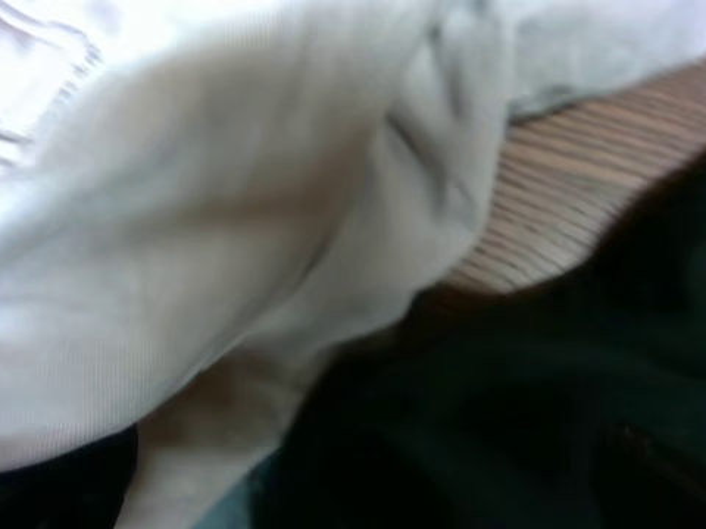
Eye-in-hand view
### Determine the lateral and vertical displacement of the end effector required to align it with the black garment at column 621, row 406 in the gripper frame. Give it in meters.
Shift 0.081 meters to the right and 0.034 meters down.

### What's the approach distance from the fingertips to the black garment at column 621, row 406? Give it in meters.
0.044 meters in the pointing direction.

